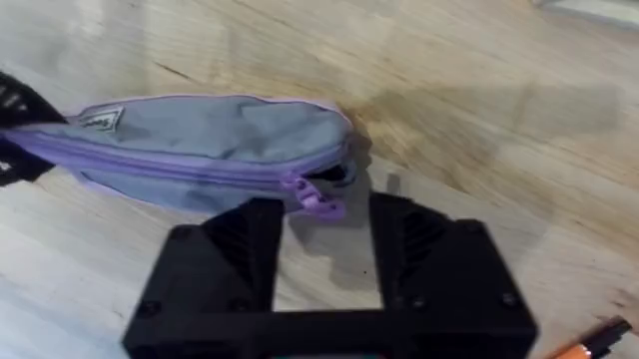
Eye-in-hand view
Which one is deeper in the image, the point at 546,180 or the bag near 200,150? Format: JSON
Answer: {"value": "point at 546,180"}
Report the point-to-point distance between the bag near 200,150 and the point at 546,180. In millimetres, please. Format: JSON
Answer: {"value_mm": 226}
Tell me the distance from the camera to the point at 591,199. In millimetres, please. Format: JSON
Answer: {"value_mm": 248}
